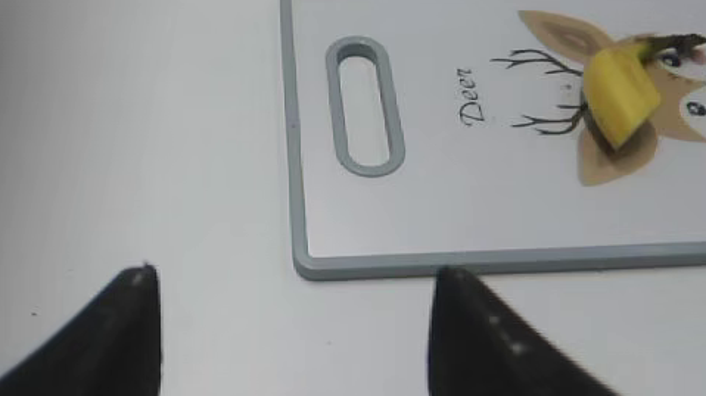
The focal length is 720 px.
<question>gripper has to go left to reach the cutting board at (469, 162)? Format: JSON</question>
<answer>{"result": false}</answer>
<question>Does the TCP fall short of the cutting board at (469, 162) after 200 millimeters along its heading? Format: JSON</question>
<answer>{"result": true}</answer>
